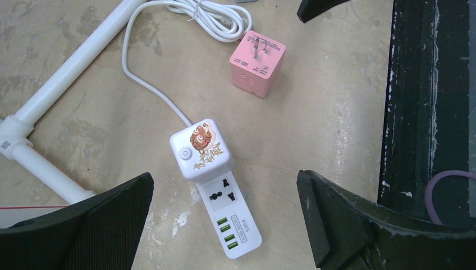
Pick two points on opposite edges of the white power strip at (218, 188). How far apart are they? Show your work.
True size ≈ 16.5 cm
Edge pixels: (188, 127), (250, 251)
Size in the image = √((250 − 188)² + (251 − 127)²) = 139 px
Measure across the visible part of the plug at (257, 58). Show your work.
True size ≈ 8.1 cm
Edge pixels: (243, 89), (268, 37)
Size in the image = √((268 − 243)² + (89 − 37)²) = 58 px
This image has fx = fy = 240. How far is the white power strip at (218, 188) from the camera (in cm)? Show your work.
Depth = focal length × true size ÷ size in the image = 240 × 16.5 ÷ 139 = 28.5 cm
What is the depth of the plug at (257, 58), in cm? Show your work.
Depth = focal length × true size ÷ size in the image = 240 × 8.1 ÷ 58 = 33.5 cm
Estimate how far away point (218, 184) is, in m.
0.312
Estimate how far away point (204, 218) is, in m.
0.332
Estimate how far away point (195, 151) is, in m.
0.262
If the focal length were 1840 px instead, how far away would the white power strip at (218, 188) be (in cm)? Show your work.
Depth = focal length × true size ÷ size in the image = 1840 × 16.5 ÷ 139 = 218.4 cm
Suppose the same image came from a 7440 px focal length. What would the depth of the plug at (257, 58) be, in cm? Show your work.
Depth = focal length × true size ÷ size in the image = 7440 × 8.1 ÷ 58 = 1039.0 cm
